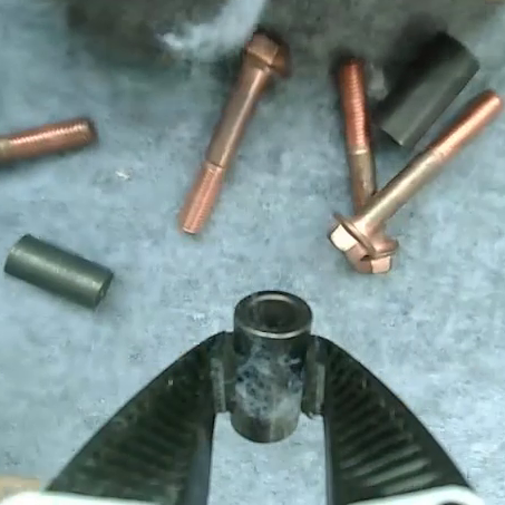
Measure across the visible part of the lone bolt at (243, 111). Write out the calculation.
Real size ≈ 7.3 cm
Opposite edges: (196, 233), (272, 39)
Size in pixels = sqrt((272 - 196)^2 + (233 - 39)^2) = 208 px
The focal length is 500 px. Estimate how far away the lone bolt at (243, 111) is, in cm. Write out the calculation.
Depth = focal length * real size / size in pixels = 500 * 7.3 / 208 = 17.5 cm
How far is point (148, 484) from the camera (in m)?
0.080
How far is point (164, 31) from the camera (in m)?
0.164
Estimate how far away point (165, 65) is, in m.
0.168
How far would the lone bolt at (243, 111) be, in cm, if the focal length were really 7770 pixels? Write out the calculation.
Depth = focal length * real size / size in pixels = 7770 * 7.3 / 208 = 272.7 cm
